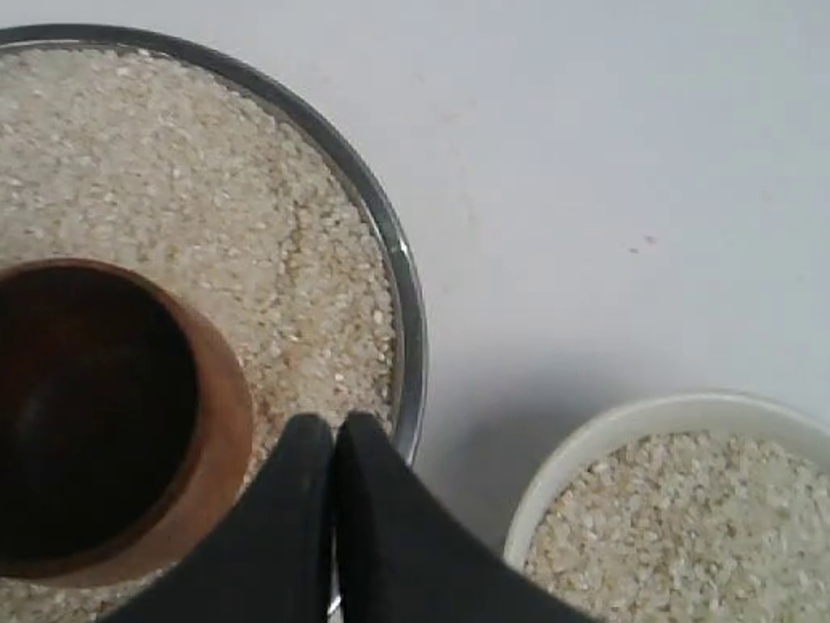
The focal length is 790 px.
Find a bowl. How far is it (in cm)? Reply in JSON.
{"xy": [68, 439], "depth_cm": 23.0}
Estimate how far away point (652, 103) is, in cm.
32.1
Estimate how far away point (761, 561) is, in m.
0.22
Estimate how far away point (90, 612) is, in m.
0.21
